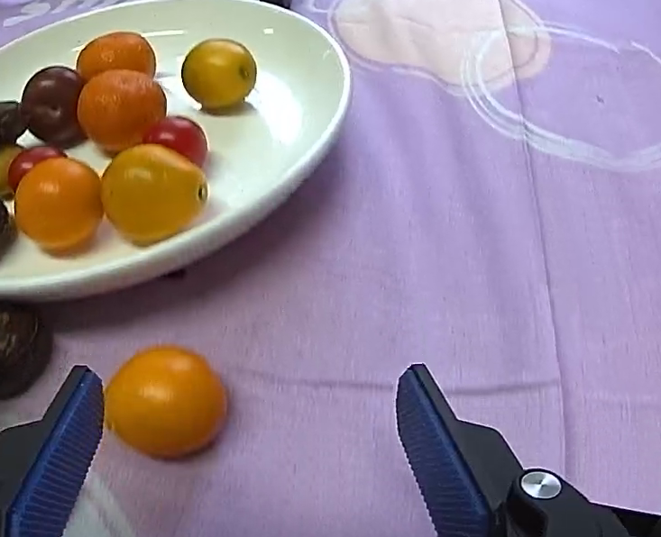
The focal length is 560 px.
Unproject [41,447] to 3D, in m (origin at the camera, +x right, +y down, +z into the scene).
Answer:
(-0.049, 0.032, 0.084)

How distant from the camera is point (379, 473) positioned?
0.544 feet

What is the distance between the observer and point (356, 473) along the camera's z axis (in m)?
0.17

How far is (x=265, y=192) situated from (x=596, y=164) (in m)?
0.17

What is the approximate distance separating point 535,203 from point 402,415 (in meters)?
0.15

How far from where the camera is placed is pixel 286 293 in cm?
21.2

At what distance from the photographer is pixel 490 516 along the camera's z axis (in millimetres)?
78

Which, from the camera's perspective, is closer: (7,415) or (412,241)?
(7,415)

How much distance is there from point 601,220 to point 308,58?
170 mm

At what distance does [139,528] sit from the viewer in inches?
5.97

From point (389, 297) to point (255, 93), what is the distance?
0.14 meters

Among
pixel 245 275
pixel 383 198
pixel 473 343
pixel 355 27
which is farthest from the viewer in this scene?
pixel 355 27

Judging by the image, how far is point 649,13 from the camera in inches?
14.02

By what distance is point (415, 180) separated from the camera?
252 millimetres

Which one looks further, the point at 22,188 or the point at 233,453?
the point at 22,188

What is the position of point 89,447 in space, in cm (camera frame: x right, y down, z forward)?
(-5.0, 3.9, 10.5)

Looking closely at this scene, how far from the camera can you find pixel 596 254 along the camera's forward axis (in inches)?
8.57

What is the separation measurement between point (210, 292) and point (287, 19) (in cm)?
17.9

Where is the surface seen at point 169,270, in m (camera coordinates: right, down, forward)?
(-0.058, 0.001, 0.197)

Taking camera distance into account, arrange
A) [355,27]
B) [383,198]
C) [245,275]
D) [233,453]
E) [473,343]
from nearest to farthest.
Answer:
[233,453] < [473,343] < [245,275] < [383,198] < [355,27]

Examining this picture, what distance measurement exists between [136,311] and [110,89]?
11.1 centimetres

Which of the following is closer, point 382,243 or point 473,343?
point 473,343

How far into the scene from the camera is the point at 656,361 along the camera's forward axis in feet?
0.60
